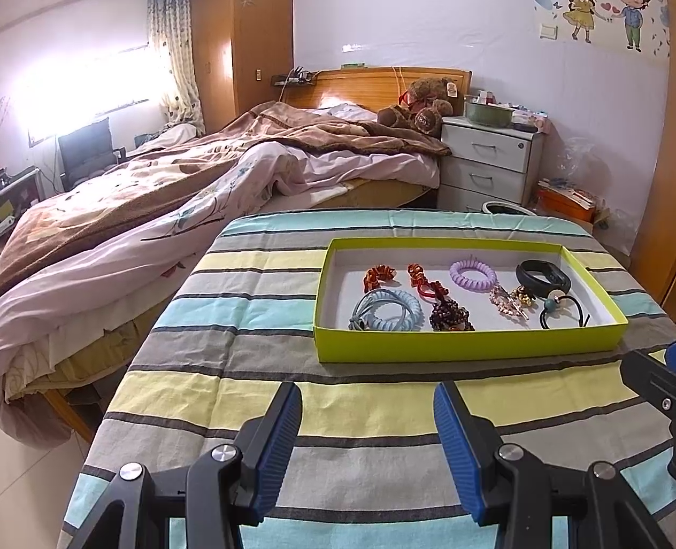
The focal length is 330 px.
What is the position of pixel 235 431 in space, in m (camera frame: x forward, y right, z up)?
(0.195, -0.071, -0.103)

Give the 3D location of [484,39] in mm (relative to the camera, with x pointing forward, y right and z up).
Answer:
(1316, 743, 1311)

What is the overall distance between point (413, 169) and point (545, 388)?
3.626 feet

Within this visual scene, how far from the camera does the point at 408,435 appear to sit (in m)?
0.188

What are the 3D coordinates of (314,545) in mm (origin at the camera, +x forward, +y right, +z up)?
(129, -16, -140)

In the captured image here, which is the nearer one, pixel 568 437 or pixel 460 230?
pixel 568 437

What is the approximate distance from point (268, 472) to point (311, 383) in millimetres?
156

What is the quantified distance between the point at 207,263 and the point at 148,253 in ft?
0.941

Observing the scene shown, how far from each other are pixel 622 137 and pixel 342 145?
4.455 feet

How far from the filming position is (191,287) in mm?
344

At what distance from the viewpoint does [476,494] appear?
0.198ft

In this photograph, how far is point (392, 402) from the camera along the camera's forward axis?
211 mm

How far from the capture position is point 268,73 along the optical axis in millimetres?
2155

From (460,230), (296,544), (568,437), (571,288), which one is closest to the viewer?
(296,544)

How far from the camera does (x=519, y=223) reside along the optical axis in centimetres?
45.2

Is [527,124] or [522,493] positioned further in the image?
[527,124]

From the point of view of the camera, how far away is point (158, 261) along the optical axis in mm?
600

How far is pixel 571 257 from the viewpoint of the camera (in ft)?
1.014

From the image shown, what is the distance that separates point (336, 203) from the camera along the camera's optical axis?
1.014 m

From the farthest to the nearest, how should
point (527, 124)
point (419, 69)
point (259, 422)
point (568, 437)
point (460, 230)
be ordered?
1. point (419, 69)
2. point (527, 124)
3. point (460, 230)
4. point (568, 437)
5. point (259, 422)

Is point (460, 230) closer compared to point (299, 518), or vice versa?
point (299, 518)

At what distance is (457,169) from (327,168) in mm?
631

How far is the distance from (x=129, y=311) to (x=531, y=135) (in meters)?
1.424
